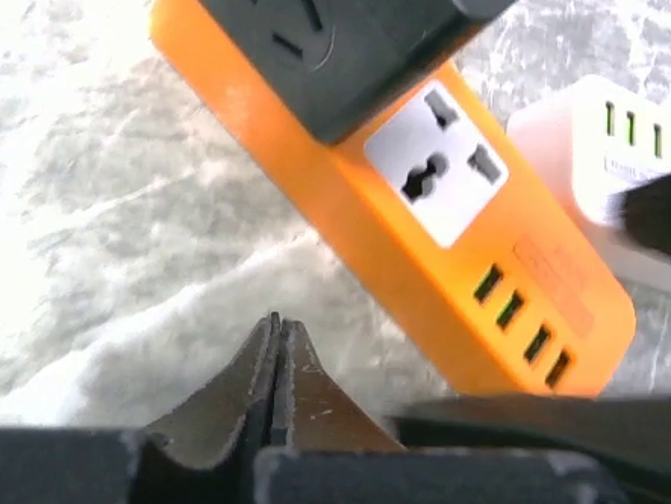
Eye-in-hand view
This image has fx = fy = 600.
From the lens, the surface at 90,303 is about 5 in away.
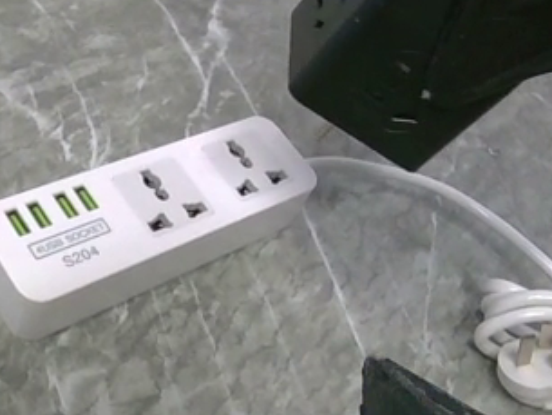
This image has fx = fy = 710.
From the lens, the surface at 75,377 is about 11 in away.
